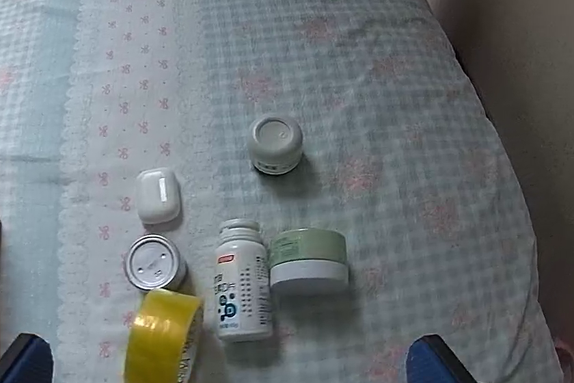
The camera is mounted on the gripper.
[INFO] true width of the white pill bottle: 4.9 cm
[INFO] longest side of the white pill bottle: 11.0 cm
[INFO] the white pill bottle depth estimate: 35.4 cm
